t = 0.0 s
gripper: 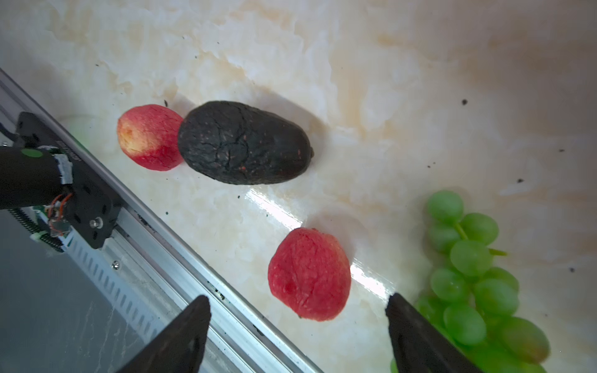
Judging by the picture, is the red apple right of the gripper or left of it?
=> left
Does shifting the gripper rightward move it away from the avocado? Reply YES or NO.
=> YES.
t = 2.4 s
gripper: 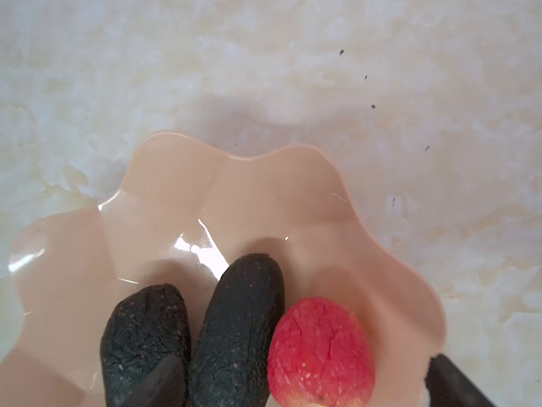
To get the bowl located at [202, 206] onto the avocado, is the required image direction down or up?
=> down
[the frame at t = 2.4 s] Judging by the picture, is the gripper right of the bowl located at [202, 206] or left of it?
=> right
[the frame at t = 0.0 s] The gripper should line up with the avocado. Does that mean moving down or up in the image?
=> up
